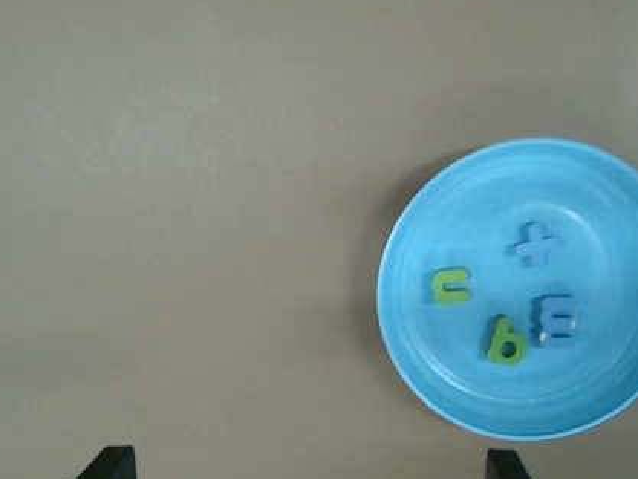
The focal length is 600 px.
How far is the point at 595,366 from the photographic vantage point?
0.392 m

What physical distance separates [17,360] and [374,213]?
27.7cm

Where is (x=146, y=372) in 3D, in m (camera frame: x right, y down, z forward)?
(-0.123, 0.095, 0.427)

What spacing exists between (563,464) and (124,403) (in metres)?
0.321

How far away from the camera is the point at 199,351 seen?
42.2 cm

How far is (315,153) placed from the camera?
1.308 feet

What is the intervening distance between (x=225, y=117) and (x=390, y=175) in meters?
0.116

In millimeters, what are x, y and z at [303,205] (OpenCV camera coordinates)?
(-10, -23, 404)

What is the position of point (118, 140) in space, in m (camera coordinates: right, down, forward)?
(-0.134, -0.067, 0.407)

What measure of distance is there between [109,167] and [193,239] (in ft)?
0.243

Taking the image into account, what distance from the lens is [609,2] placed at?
37.2 centimetres

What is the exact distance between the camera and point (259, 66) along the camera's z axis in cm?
39.4

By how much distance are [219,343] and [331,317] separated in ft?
0.267

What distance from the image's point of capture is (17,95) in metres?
0.408

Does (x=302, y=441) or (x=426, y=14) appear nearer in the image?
(x=426, y=14)

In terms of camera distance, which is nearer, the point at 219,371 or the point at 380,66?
the point at 380,66

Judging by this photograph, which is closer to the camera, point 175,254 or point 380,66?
point 380,66

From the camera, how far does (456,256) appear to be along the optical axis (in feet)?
1.297

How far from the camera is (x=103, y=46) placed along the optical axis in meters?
0.400

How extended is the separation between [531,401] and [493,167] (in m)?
0.163

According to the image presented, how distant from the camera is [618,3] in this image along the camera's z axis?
0.372 meters
